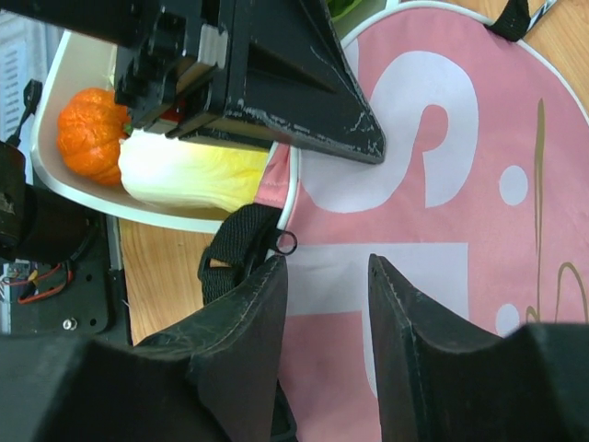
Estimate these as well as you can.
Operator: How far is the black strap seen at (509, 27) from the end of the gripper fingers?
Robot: Looks like 17.0 centimeters.
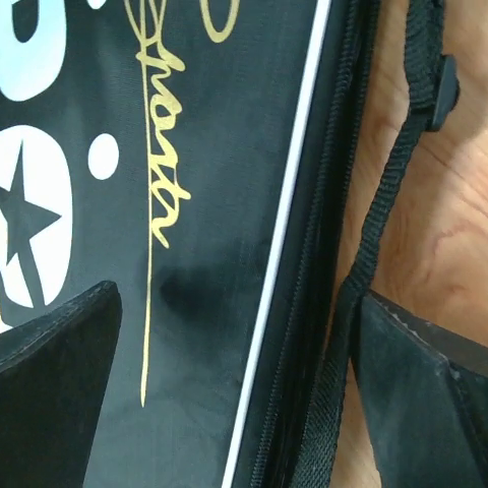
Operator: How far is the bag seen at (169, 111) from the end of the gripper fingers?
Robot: Looks like 6.3 centimeters.
